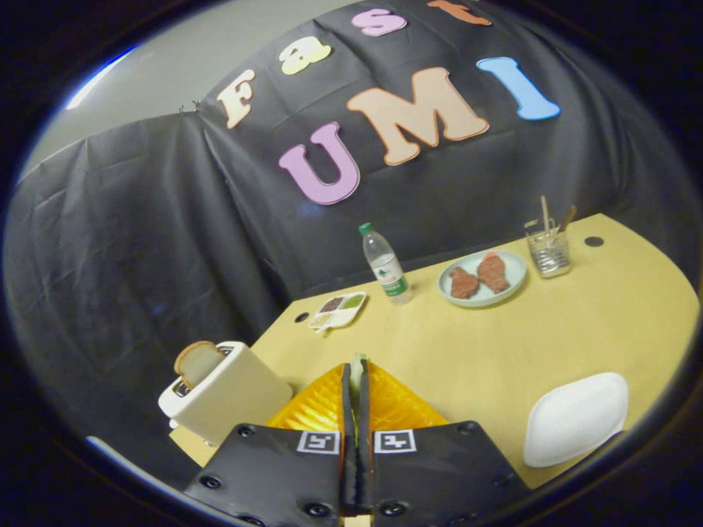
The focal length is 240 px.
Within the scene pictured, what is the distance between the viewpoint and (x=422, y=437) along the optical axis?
2.27 inches

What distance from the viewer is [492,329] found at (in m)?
0.37

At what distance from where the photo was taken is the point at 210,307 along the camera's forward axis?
0.87 metres

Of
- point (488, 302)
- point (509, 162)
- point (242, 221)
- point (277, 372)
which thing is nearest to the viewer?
point (488, 302)

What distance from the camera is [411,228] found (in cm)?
83.8

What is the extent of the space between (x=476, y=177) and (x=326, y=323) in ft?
2.28

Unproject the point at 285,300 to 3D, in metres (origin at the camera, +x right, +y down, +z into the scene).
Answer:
(-0.335, 0.211, 1.164)

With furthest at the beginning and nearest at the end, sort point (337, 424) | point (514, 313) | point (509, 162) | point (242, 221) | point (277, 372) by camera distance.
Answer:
1. point (242, 221)
2. point (509, 162)
3. point (277, 372)
4. point (514, 313)
5. point (337, 424)

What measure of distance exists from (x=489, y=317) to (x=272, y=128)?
1088 millimetres

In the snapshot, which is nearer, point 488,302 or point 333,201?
point 488,302

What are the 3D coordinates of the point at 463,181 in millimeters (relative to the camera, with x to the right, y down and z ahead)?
(360, -313, 683)

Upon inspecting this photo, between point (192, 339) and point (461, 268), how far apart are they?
3.270 feet

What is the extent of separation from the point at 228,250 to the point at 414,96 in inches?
40.69

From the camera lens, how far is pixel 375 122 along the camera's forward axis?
0.69 metres

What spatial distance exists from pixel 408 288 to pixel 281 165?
77.6cm

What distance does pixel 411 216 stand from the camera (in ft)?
2.68

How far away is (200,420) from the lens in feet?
0.73

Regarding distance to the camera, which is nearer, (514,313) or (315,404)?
(315,404)

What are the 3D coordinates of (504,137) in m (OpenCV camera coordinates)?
(0.475, -0.467, 0.544)

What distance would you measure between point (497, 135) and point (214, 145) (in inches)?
49.98

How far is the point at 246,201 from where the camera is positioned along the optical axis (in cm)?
103.0

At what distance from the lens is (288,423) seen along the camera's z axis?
0.07m
